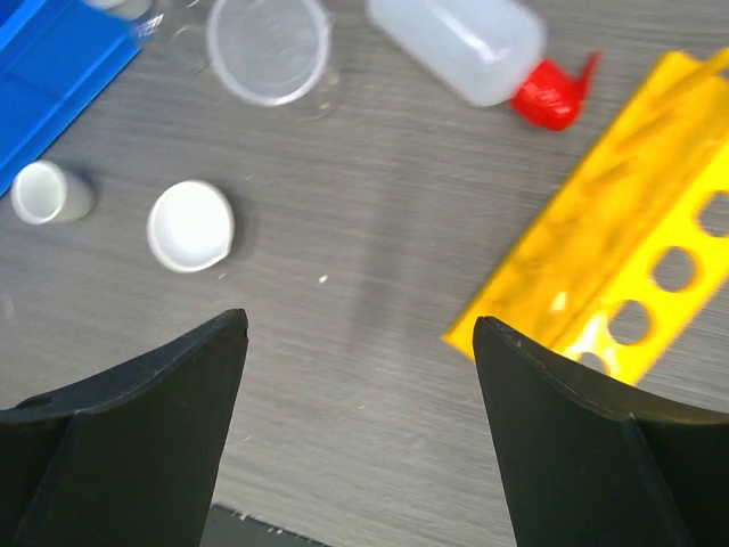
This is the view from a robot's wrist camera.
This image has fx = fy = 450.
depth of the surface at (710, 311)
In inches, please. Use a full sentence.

From the viewpoint of this photo, the surface at (710, 311) is 11.1 inches away.

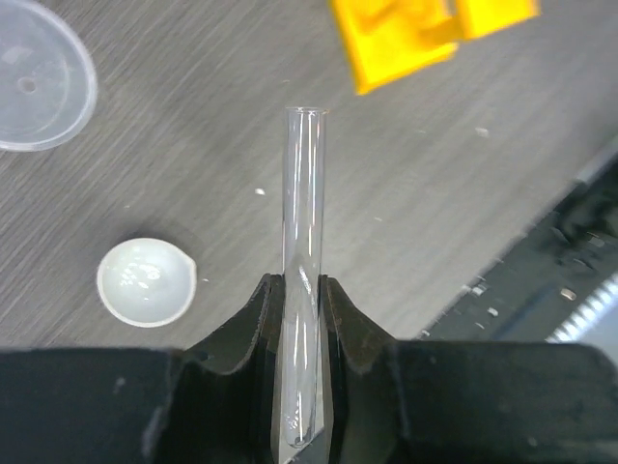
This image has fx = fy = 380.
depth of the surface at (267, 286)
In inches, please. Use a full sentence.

From the viewpoint of this photo, the surface at (267, 286) is 4.9 inches away.

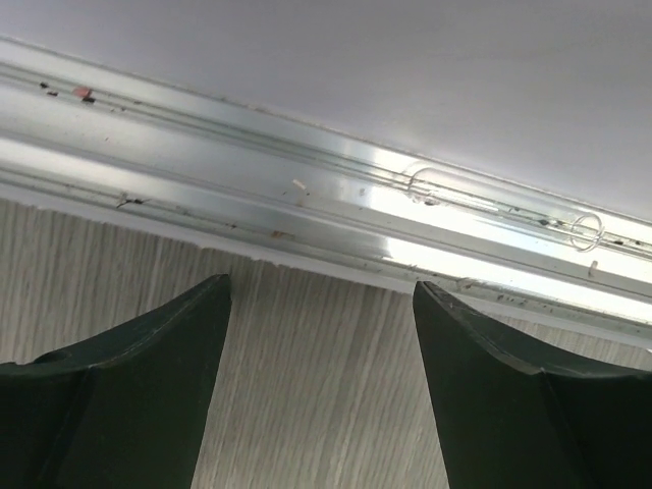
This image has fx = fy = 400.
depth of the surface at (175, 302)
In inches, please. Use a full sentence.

From the viewpoint of this photo, the surface at (175, 302) is 4.5 inches away.

